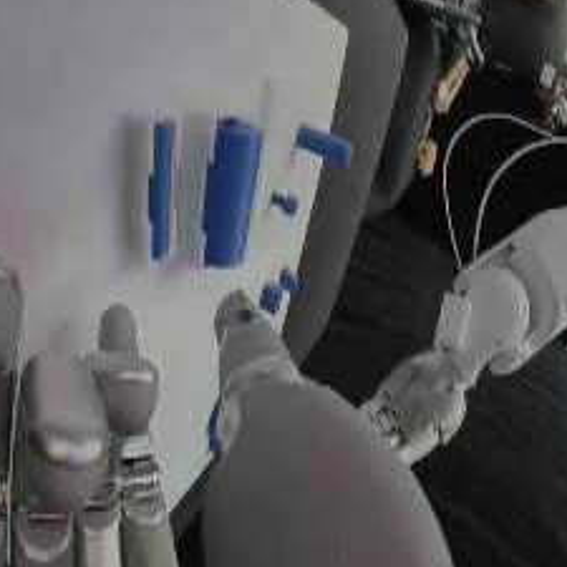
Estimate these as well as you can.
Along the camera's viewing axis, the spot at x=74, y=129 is 10.2 cm out.
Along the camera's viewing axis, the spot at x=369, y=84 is 45.9 cm out.
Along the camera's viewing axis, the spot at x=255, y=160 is 16.5 cm out.
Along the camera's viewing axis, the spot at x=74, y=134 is 10.3 cm out.
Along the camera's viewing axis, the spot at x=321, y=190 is 41.9 cm out.
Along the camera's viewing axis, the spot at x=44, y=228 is 10.1 cm out.
